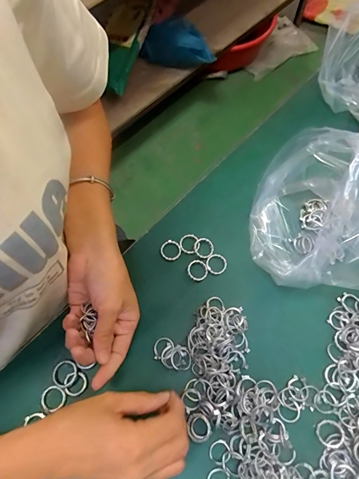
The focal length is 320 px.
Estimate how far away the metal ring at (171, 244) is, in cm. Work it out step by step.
Opposite edges: (170, 239), (170, 261)
Physical size ≈ 2.7 cm
Size in the image = 261 − 239 = 22 px
Depth = focal length × physical size ÷ size in the image = 320 × 2.7 ÷ 22 = 39.3 cm
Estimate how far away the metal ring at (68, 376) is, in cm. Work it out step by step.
Opposite edges: (65, 359), (65, 388)
Physical size ≈ 2.9 cm
Size in the image = 388 − 359 = 29 px
Depth = focal length × physical size ÷ size in the image = 320 × 2.9 ÷ 29 = 32.0 cm
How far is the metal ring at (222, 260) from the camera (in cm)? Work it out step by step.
Opposite edges: (216, 253), (216, 275)
Physical size ≈ 2.5 cm
Size in the image = 275 − 253 = 22 px
Depth = focal length × physical size ÷ size in the image = 320 × 2.5 ÷ 22 = 36.4 cm
